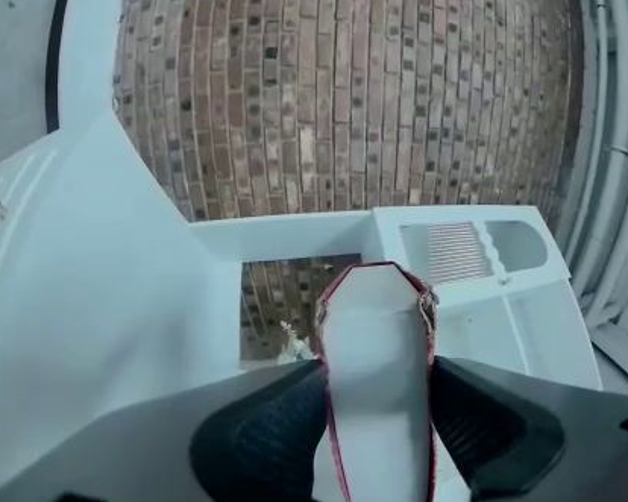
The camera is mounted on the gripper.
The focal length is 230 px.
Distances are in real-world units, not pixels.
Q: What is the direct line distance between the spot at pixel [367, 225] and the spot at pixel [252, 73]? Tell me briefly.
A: I'd say 26 inches.
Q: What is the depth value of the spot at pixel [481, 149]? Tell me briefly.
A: It's roughly 30 inches from the lens.
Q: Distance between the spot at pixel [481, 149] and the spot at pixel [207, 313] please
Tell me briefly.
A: Looks like 48 inches.
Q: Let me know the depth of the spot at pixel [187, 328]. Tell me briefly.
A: It's roughly 23 inches from the lens.
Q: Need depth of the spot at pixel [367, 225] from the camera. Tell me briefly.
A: Around 26 inches.
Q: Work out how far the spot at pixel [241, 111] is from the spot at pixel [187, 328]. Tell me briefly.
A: The distance is about 28 inches.
